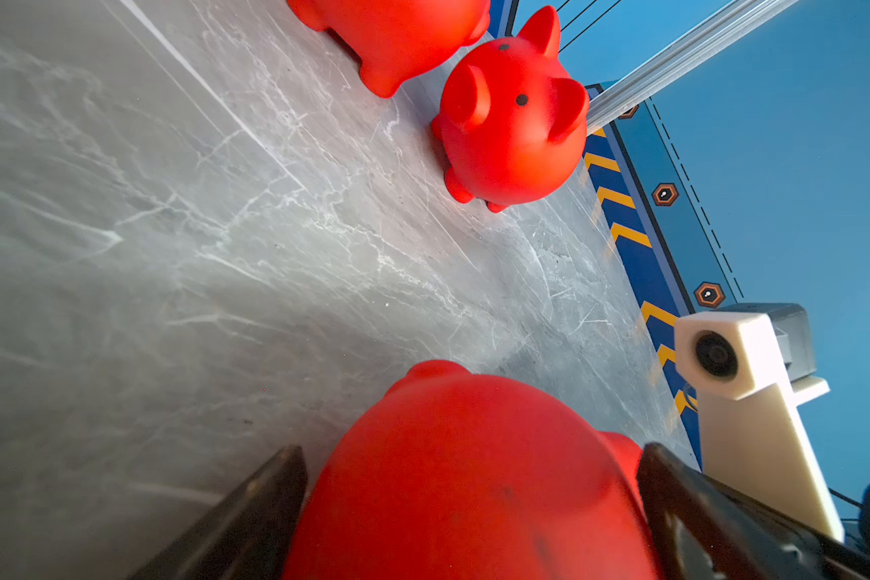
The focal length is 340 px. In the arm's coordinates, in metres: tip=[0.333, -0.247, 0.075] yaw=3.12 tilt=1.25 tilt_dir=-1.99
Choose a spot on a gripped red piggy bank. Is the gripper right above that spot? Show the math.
Gripped red piggy bank: pixel (510, 124)
Going straight down, the gripper lands at: (474, 463)
Offset right in the image ≈ 0.026 m
Offset up in the image ≈ 0.173 m
Image right, in the arm's axes = (cos(yaw), sin(yaw)) = (cos(3.12), sin(3.12)) = (-1.000, 0.022)
Image up, in the arm's axes = (-sin(yaw), cos(yaw)) = (-0.022, -1.000)
Move = offset right * image right + offset up * image up = 0.026 * (-1.000, 0.022) + 0.173 * (-0.022, -1.000) = (-0.030, -0.172) m
Goal = tip + move = (0.333, -0.247) + (-0.030, -0.172) = (0.303, -0.419) m
Distance to move = sqrt((-0.030)^2 + (-0.172)^2) = 0.175 m
Lined up (within 0.02 m)? 0.175 >= 0.02, so no
